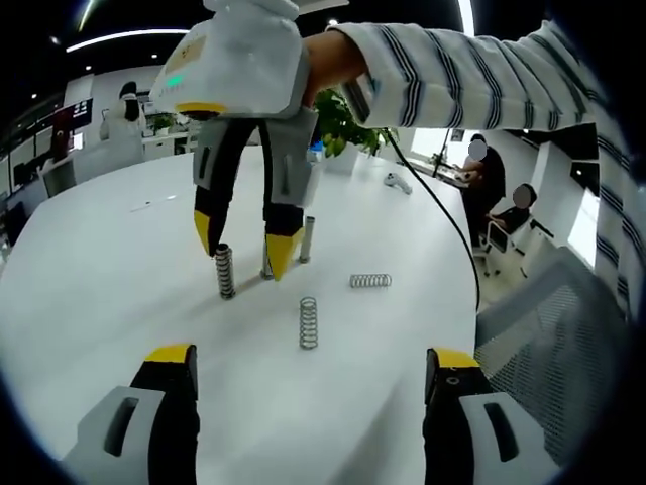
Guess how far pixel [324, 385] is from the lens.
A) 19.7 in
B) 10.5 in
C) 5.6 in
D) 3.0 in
C) 5.6 in
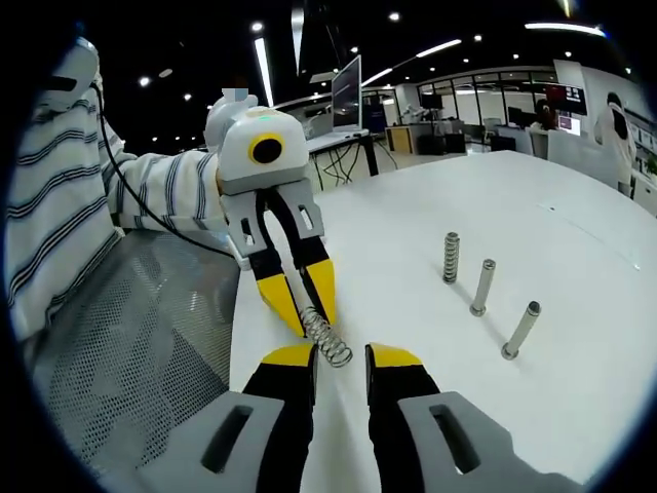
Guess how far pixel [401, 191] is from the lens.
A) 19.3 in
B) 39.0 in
A) 19.3 in
